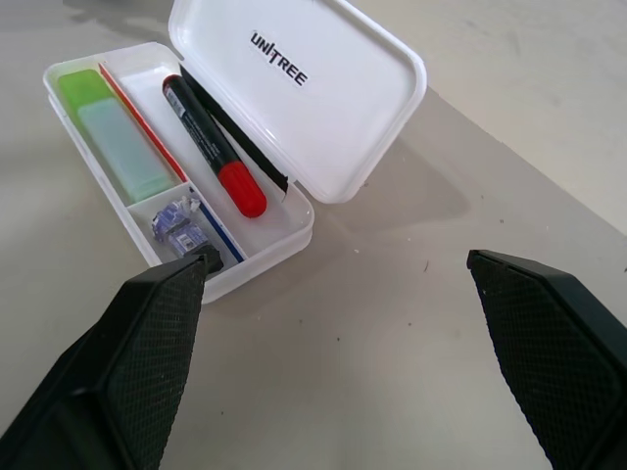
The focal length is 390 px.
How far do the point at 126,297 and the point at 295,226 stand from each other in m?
0.154

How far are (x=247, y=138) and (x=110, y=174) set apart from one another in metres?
0.084

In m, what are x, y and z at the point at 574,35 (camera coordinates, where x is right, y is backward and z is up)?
(0.281, -0.403, 0.210)

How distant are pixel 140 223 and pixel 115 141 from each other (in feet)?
0.198

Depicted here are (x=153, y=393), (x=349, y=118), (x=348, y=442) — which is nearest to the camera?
(x=153, y=393)

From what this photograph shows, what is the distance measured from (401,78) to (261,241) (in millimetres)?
108

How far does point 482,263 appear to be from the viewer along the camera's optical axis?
9.7 cm

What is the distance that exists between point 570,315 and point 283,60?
20.3 centimetres

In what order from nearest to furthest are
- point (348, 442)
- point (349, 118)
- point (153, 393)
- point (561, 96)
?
point (153, 393), point (348, 442), point (349, 118), point (561, 96)

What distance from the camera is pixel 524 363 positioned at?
77 millimetres

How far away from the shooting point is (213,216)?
0.214 meters

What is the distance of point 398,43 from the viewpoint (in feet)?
0.576

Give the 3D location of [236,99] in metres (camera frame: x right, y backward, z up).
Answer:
(-0.047, -0.252, 0.089)

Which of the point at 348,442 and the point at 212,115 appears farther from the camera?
the point at 212,115

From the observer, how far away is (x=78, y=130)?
0.237m

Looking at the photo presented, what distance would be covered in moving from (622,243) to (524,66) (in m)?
0.208

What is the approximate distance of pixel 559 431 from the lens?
0.220ft

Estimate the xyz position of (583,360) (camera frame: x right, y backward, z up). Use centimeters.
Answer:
(4.5, -6.2, -2.1)

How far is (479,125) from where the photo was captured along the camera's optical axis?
0.307 m

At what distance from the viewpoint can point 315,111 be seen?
0.695 feet

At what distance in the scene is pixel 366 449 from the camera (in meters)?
0.160

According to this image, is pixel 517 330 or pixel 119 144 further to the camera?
pixel 119 144

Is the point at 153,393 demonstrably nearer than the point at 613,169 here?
Yes
